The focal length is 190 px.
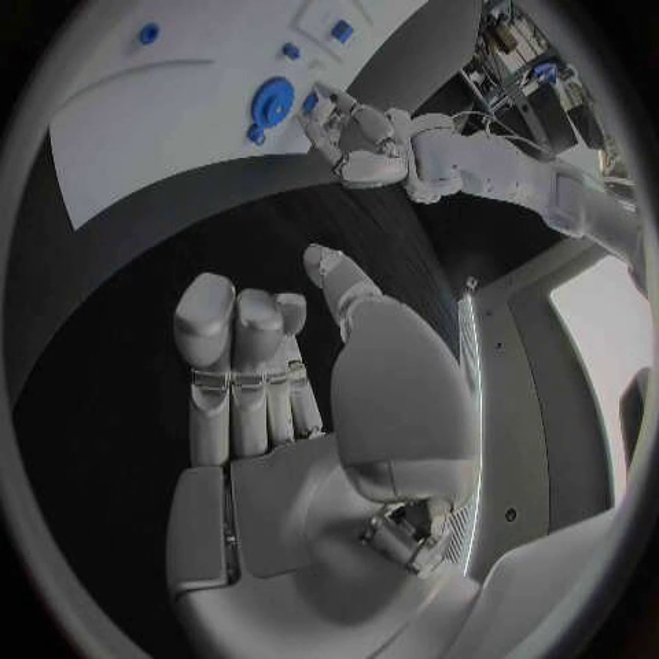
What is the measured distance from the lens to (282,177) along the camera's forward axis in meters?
0.349

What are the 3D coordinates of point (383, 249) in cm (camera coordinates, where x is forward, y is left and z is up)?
(127.8, -42.9, 46.7)

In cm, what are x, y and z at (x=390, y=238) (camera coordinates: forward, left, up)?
(139.7, -53.5, 59.3)

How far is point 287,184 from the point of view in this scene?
0.388 m

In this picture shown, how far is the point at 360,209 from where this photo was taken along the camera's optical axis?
4.025ft

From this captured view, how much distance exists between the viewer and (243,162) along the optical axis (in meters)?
0.234

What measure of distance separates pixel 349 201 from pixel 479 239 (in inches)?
77.03

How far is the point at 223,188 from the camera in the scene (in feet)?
0.804

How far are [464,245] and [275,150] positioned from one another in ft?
8.785

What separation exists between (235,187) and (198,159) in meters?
0.112

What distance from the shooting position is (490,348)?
1.445 meters

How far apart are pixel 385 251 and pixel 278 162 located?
3.729ft

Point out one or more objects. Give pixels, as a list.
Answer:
- disc (272,100)

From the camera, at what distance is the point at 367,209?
1291mm

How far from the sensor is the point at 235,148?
19.1 centimetres
